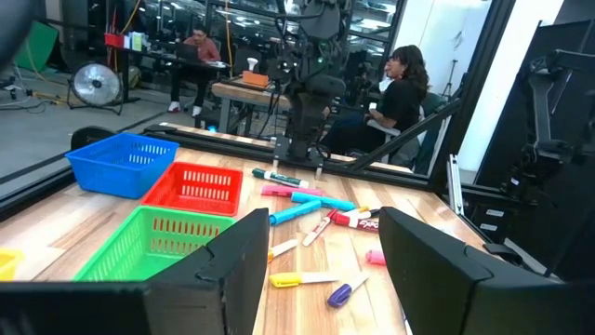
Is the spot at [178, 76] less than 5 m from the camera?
Yes.
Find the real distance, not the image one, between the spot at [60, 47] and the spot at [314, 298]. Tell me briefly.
It comes to 4.96 m.
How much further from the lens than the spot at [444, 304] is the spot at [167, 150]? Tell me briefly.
0.50 m behind.
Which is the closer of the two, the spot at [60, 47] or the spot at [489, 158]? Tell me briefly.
The spot at [489, 158], I think.
